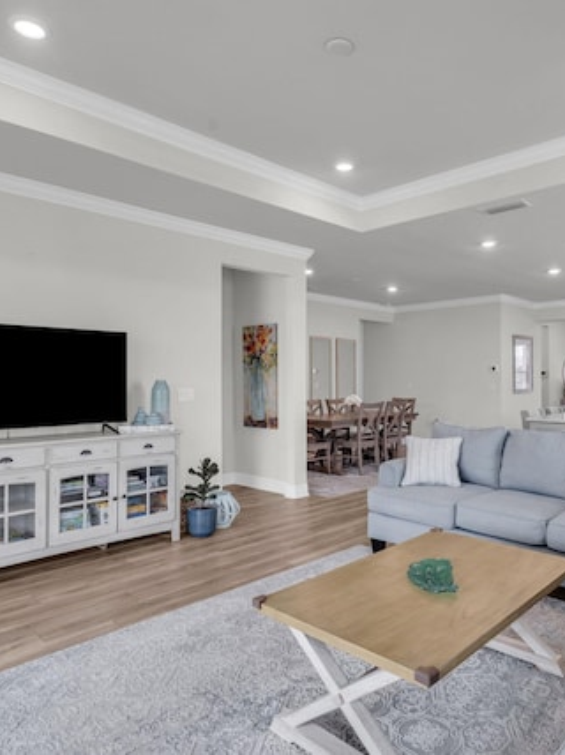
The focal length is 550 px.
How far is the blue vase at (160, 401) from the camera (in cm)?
445.7
